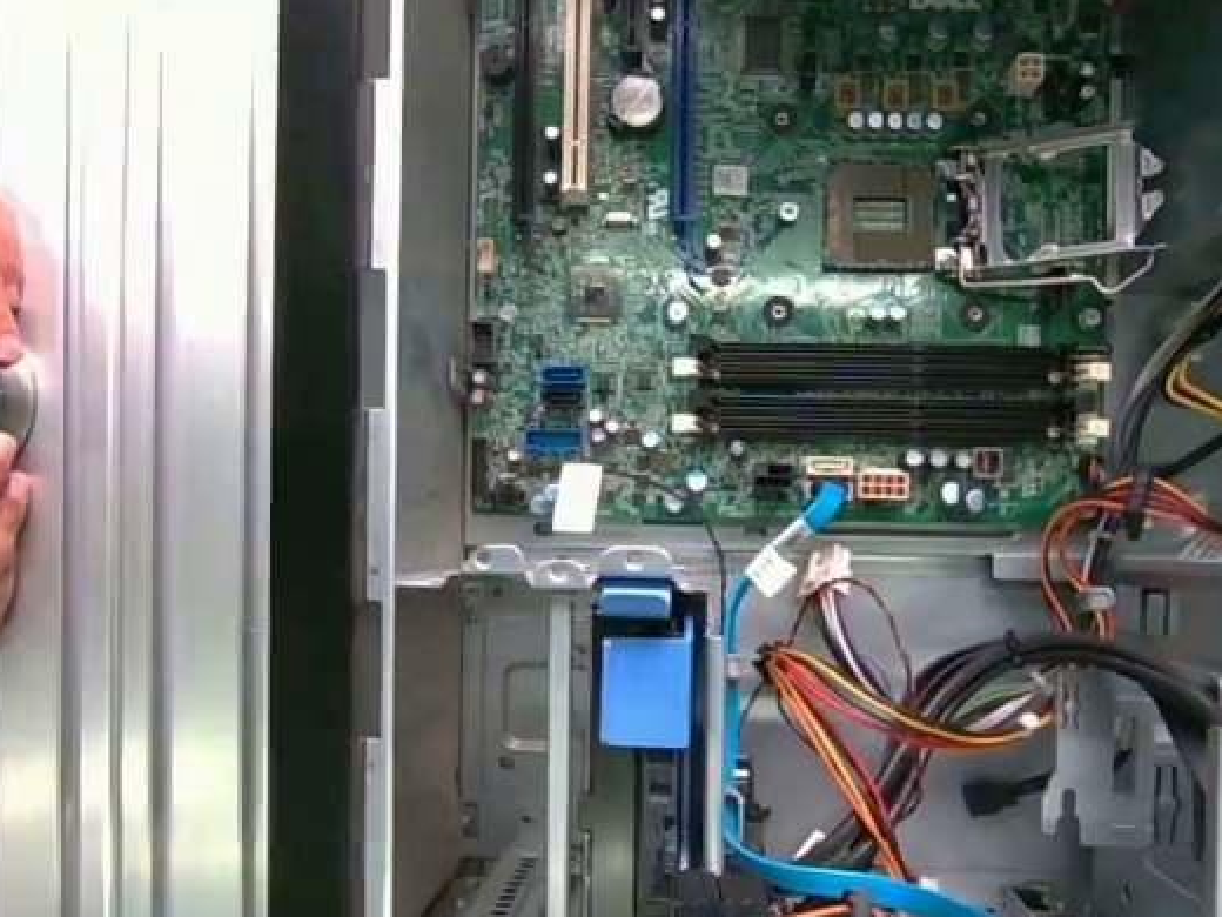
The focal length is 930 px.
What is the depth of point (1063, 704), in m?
0.31
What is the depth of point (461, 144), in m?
0.35
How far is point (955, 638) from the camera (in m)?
0.37
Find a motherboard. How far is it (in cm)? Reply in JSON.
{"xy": [793, 217], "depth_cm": 35.5}
